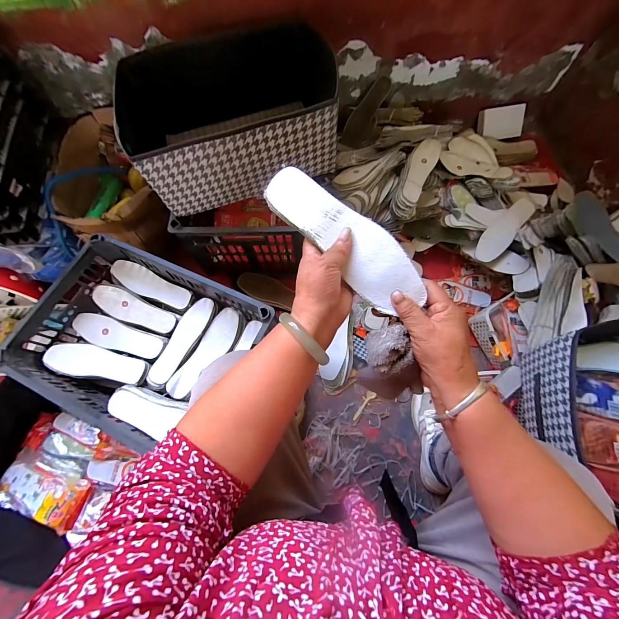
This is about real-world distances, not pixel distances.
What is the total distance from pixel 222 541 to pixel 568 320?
33.43 inches

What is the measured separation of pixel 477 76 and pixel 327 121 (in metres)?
0.77

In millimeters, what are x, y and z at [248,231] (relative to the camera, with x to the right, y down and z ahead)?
(-150, -193, 709)

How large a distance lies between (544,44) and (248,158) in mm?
1077

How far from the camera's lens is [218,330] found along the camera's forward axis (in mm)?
682

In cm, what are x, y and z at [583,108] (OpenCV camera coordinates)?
(93.8, -68.9, 98.5)

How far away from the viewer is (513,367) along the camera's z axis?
706 millimetres

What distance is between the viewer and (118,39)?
2.299 ft

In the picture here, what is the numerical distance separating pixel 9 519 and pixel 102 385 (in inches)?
13.79

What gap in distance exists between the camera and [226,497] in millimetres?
270

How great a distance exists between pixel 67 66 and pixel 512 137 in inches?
57.07

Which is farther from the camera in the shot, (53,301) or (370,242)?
(53,301)

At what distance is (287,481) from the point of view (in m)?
0.39

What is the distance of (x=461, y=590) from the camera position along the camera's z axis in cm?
23.4

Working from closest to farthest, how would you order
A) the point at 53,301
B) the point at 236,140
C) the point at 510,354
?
the point at 236,140, the point at 53,301, the point at 510,354

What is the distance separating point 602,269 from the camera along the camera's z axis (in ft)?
2.53

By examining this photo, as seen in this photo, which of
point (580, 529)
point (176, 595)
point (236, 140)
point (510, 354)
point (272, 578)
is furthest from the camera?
point (510, 354)

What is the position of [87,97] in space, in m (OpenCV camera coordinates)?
(-0.622, -0.596, 0.807)

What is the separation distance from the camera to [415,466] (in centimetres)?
74.5

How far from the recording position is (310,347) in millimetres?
302

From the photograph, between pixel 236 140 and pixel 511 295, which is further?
pixel 511 295

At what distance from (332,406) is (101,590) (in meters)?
0.66

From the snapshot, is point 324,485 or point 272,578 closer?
point 272,578
